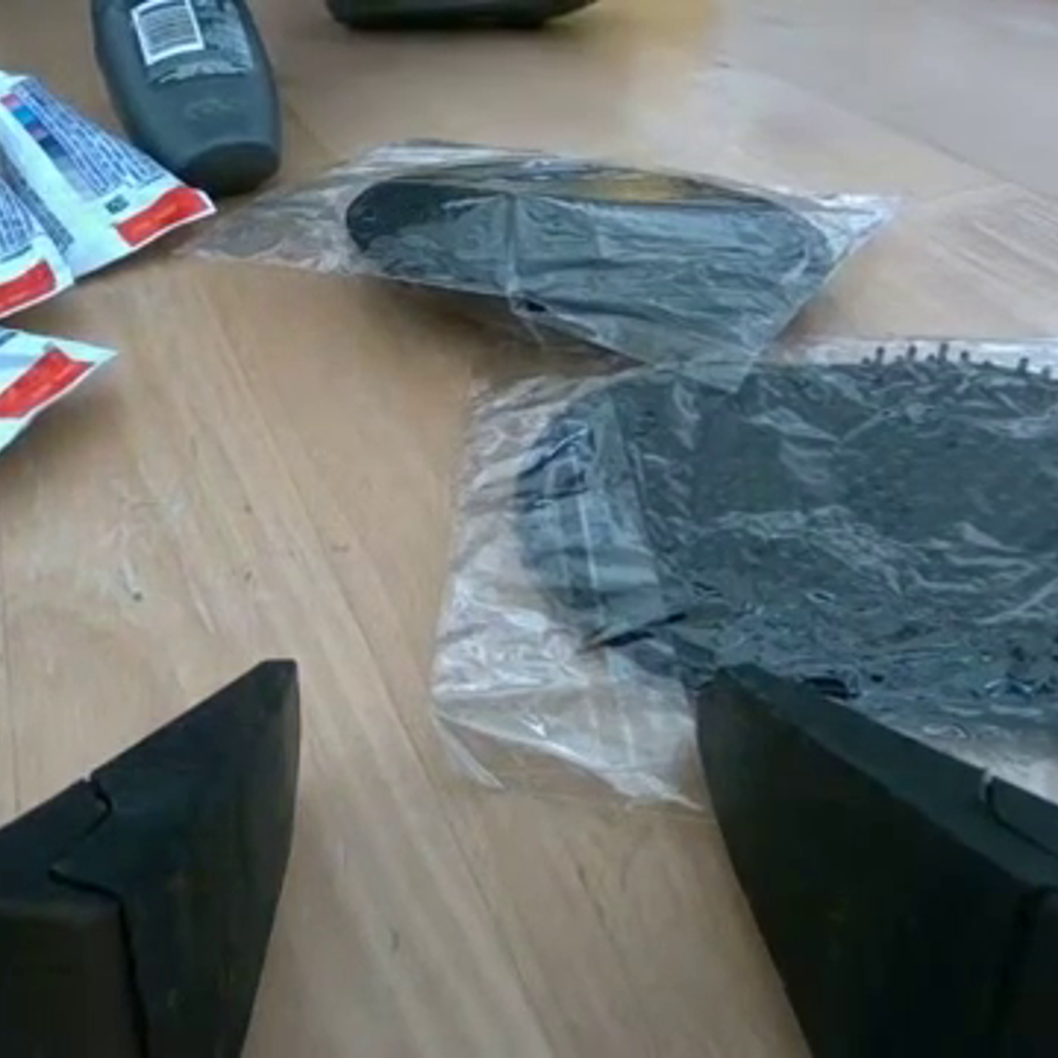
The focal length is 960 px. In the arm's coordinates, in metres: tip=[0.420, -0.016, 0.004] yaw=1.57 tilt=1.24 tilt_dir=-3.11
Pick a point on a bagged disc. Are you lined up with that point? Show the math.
Bagged disc: at (897, 545)
Going straight down, the gripper lands at: (494, 744)
Error right in the image ≈ 0.058 m
Error up in the image ≈ 0.028 m
Image right, in the arm's axes = (cos(yaw), sin(yaw)) = (cos(1.57), sin(1.57)) = (0.001, 1.000)
Image up, in the arm's axes = (-sin(yaw), cos(yaw)) = (-1.000, 0.001)
Move = error right × image right + error up × image up = 0.058 × (0.001, 1.000) + 0.028 × (-1.000, 0.001) = (-0.028, 0.058) m
Target = tip + move = (0.420, -0.016) + (-0.028, 0.058) = (0.392, 0.042) m
Distance to move = √((-0.028)² + 0.058²) = 0.064 m
Lined up (within 0.02 m)? 0.064 ≥ 0.02, so no
